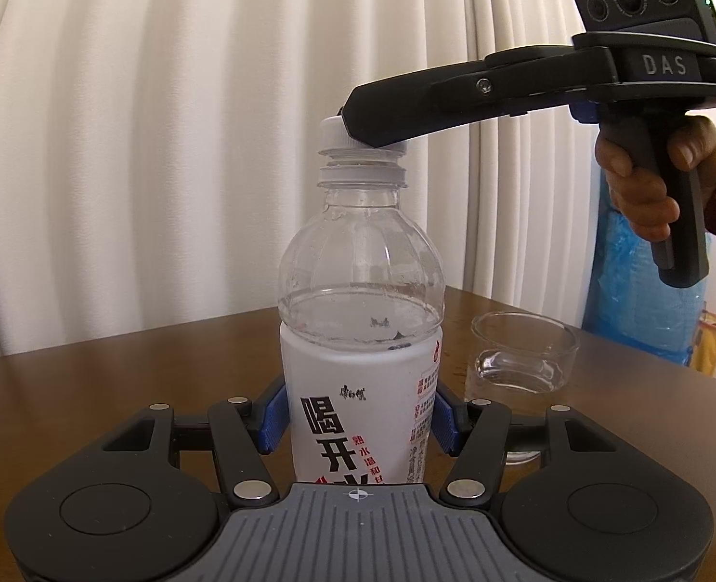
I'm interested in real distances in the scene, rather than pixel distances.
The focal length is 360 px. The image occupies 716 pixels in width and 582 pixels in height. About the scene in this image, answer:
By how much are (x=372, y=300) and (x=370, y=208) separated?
2.8 centimetres

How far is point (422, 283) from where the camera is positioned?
10.6 centimetres

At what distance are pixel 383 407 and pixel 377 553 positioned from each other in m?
0.063

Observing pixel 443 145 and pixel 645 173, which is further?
pixel 443 145

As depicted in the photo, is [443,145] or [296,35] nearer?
[296,35]

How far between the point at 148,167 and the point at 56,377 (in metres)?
0.288

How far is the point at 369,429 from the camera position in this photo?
0.110 metres

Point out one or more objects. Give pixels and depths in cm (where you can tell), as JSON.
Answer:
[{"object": "short clear glass cup", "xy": [525, 357]}, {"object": "cap", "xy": [332, 131], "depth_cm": 9.9}, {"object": "blue plastic bag", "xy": [648, 292], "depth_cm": 92.6}, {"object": "clear water bottle", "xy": [361, 331]}]

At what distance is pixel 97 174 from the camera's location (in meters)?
0.348

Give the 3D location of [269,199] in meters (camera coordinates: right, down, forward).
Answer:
(-0.128, -0.134, 0.510)

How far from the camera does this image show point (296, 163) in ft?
1.697

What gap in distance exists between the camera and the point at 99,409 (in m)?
0.243

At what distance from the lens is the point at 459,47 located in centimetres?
61.6

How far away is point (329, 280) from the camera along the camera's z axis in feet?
0.339

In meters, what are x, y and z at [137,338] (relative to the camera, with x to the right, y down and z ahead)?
(-0.277, 0.057, 0.396)

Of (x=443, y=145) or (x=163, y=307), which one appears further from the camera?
(x=443, y=145)

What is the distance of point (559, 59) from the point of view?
2.75 inches

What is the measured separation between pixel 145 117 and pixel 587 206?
119.7 cm
